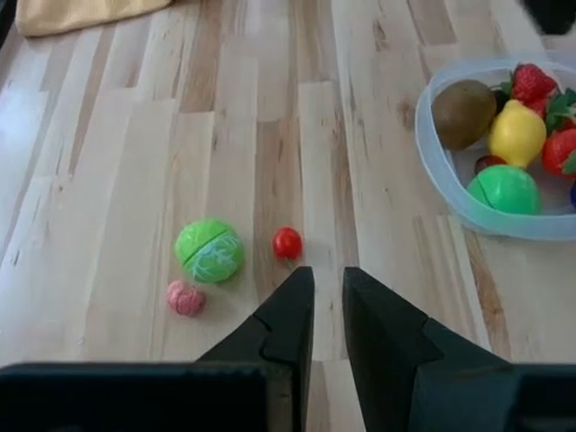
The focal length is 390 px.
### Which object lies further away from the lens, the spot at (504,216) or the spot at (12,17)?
spot at (12,17)

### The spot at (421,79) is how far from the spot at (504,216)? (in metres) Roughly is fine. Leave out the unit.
0.18

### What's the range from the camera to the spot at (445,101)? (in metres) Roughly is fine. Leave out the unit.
0.32

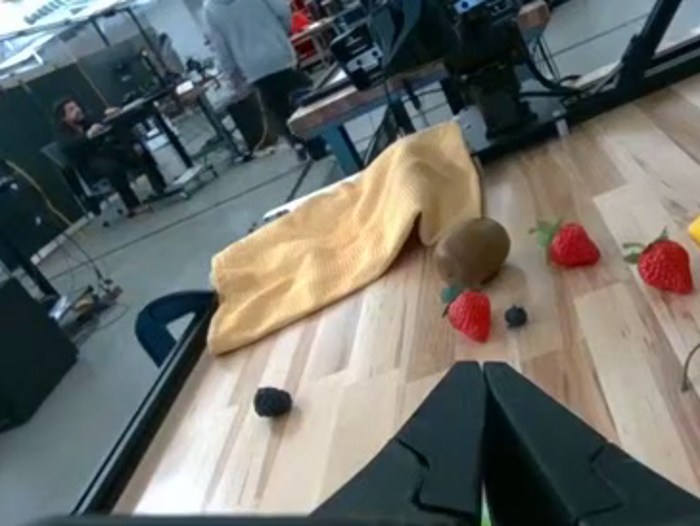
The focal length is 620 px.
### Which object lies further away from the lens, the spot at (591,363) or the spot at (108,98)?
spot at (108,98)

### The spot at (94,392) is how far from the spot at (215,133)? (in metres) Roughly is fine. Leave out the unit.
2.41

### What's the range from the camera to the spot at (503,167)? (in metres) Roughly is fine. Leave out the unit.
0.68

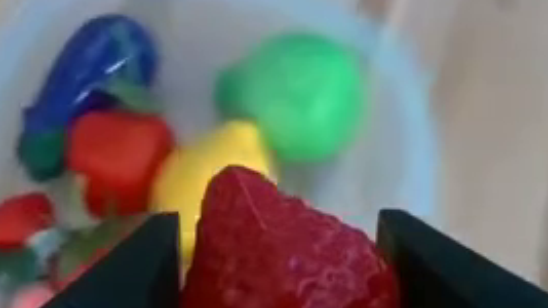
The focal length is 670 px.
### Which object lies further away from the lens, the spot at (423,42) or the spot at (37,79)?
spot at (423,42)

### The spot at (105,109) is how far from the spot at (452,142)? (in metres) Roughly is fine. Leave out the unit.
0.15

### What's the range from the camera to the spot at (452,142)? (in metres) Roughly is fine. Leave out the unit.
0.29

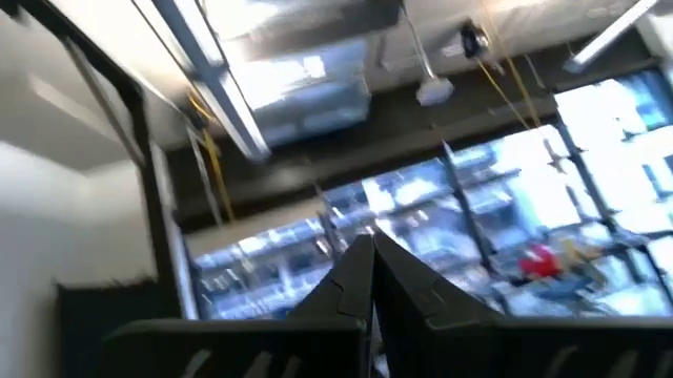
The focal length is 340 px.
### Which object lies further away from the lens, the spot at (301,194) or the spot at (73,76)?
spot at (301,194)

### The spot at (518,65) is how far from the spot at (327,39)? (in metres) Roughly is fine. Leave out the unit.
2.58

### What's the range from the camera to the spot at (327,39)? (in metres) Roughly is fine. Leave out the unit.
2.92

